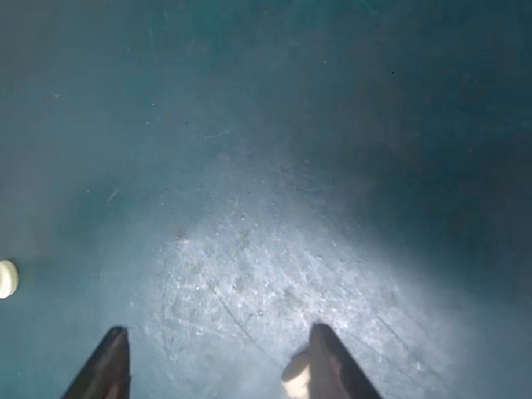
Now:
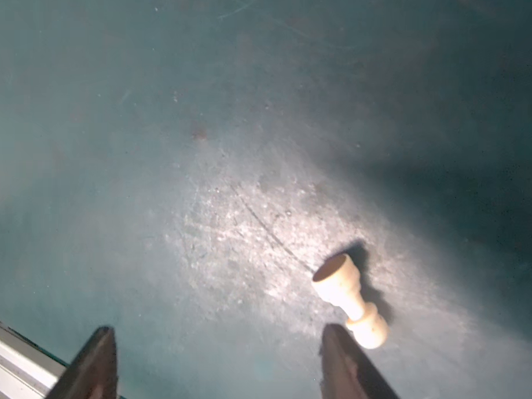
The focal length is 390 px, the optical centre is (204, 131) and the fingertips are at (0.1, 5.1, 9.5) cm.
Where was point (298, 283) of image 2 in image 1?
[269, 379]
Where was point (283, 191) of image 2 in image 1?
[256, 293]
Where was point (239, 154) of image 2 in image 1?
[218, 257]
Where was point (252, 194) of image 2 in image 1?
[228, 293]
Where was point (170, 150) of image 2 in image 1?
[154, 248]
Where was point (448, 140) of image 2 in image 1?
[391, 262]
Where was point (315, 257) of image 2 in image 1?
[283, 355]
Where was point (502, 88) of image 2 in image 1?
[427, 224]
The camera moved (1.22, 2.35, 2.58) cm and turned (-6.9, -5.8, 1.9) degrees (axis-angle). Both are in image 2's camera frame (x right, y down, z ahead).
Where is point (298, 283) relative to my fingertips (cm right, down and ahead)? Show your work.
Same point in image 1: (269, 379)
Lens distortion: small, but non-square pixels can throw off triangulation
Estimated depth ≈ 15.4 cm
Right of the camera ≈ 3.7 cm
Down from the camera ≈ 5.6 cm
Offset = (right, down, depth) - fingertips = (3.7, 5.6, 15.4) - (0.1, 5.1, 9.5) = (3.6, 0.5, 5.9) cm
Between the fingers? no
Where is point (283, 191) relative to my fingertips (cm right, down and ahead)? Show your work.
Same point in image 1: (256, 293)
Lens distortion: small, but non-square pixels can throw off triangulation
Estimated depth ≈ 15.3 cm
Right of the camera ≈ 3.1 cm
Down from the camera ≈ 2.2 cm
Offset = (right, down, depth) - fingertips = (3.1, 2.2, 15.3) - (0.1, 5.1, 9.5) = (3.0, -2.9, 5.8) cm
Between the fingers? no
